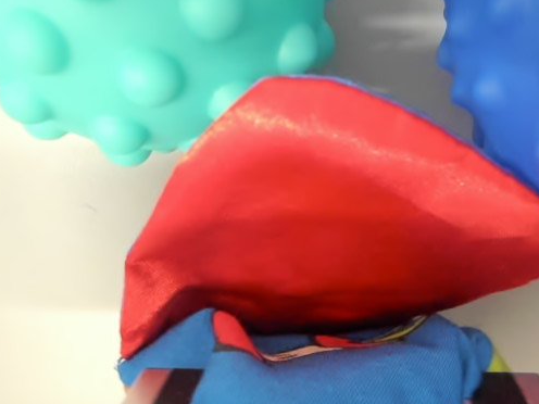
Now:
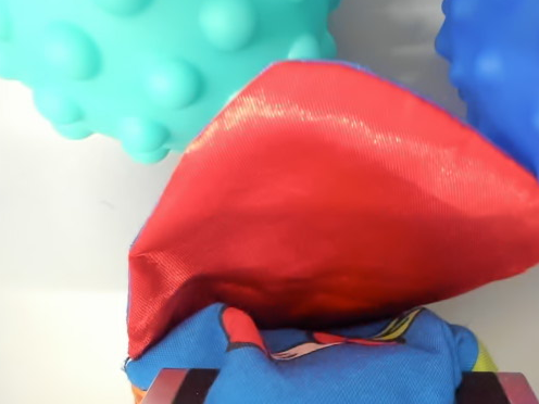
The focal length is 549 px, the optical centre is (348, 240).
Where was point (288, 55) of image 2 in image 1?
[281, 48]
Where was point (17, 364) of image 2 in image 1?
out of view
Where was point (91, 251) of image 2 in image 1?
[73, 259]
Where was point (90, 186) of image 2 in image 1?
[71, 190]
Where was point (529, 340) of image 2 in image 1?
[538, 353]
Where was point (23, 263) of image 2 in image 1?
[0, 272]
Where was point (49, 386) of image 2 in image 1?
[29, 402]
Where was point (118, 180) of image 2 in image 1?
[101, 184]
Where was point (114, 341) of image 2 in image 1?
[98, 355]
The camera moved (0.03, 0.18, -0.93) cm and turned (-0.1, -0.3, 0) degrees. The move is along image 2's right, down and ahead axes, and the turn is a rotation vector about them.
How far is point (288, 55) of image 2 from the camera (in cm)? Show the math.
Match in image 1: (281, 48)
Lens distortion: small
With the camera's turn undone = (281, 48) rotated by (0.1, 0.3, 0) degrees = (284, 47)
Disparity in y = 47 - 55 = -8 px, too small to triangulate
Depth ≈ 9.6 cm
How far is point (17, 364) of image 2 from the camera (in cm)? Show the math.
Match in image 1: out of view, so can't triangulate
Depth ≈ 16.9 cm
